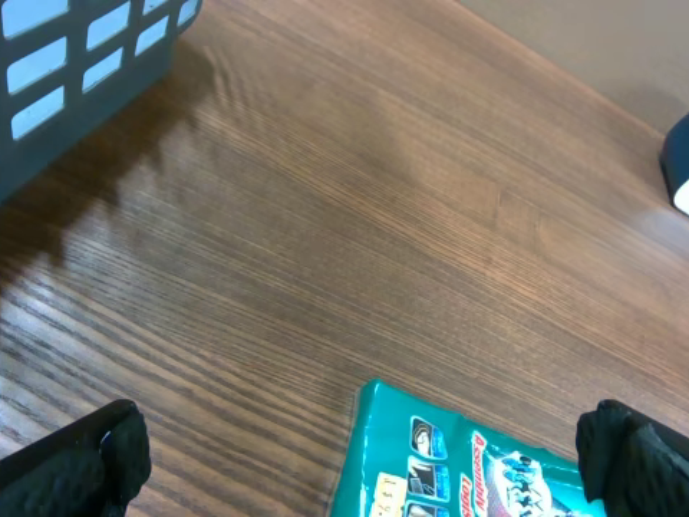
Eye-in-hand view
Seen from the camera, the green packet lies at a depth of 19.5 cm.
In this image, the green packet sits on the gripper's right.
The up/down move of the end effector in its own frame that lines it up with the green packet is 9.1 cm down.
